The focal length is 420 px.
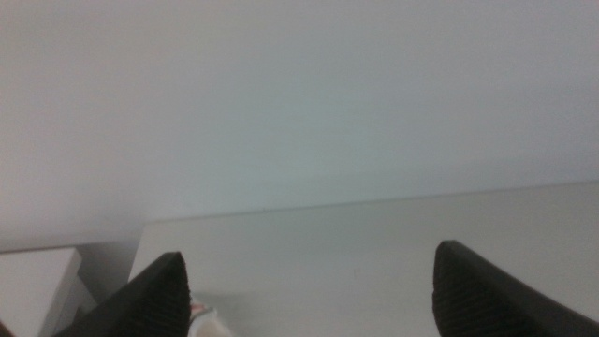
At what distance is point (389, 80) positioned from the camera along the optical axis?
53.0 cm

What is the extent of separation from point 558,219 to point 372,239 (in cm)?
25.1

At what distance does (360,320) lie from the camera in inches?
18.97

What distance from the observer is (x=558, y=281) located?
0.499 meters

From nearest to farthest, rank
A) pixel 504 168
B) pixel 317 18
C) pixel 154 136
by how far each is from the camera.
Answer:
pixel 317 18 < pixel 154 136 < pixel 504 168

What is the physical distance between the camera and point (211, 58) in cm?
50.3

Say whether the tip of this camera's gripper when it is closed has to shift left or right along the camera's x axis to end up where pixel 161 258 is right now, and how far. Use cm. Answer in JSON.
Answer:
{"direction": "left", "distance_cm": 4.0}

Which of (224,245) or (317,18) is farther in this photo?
(224,245)

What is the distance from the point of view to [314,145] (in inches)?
22.70

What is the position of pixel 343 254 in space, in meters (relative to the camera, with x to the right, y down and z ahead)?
(0.051, 0.111, 0.560)

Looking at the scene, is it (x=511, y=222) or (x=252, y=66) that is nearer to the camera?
(x=252, y=66)

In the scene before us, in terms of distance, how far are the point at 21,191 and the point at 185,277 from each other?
1.963 feet

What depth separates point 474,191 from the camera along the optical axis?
0.636 metres

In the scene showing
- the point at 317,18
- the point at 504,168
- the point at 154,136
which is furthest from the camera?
the point at 504,168

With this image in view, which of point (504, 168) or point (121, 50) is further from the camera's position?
point (504, 168)

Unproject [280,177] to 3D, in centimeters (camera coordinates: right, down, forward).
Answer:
(-3.4, 1.0, 60.5)

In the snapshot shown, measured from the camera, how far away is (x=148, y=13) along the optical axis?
47.2cm

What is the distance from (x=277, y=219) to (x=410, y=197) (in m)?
0.201

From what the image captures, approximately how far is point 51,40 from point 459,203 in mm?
564

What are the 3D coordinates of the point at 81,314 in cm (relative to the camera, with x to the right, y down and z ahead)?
(-31.2, 20.1, 59.7)

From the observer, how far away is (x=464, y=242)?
557mm

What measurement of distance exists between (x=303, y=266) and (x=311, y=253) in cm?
2.4

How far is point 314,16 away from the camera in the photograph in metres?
0.481

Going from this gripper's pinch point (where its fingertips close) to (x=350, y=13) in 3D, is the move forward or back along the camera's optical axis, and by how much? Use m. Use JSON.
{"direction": "forward", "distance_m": 0.363}

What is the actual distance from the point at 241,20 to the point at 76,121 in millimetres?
249

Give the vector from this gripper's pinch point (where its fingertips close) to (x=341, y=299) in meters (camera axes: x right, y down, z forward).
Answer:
(0.040, 0.125, 0.388)

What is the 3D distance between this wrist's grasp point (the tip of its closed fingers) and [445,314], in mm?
35
